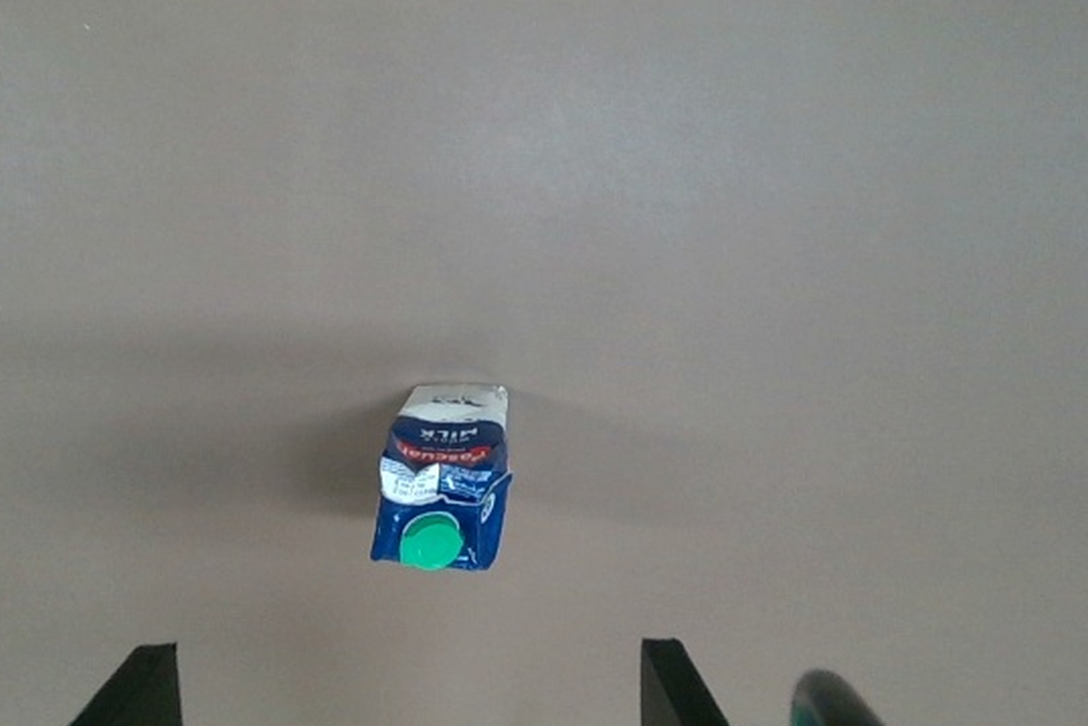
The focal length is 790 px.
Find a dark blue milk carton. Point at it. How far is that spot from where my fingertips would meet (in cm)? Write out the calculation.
Where the fingertips would meet: at (410, 654), depth ≈ 16.4 cm
Dark blue milk carton: at (445, 476), depth ≈ 42.4 cm
Ahead = object depth - fingertip depth = 42.4 - 16.4 = 26.0 cm
Right of the fingertips ≈ 0.2 cm
Down from the fingertips ≈ -0.2 cm
Straight-line distance = sqrt(ahead^2 + right^2 + down^2) = sqrt(26.0^2 + 0.2^2 + (-0.2)^2) = 26.0 cm
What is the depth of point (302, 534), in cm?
64.4
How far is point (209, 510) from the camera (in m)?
0.641
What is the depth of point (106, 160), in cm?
59.1
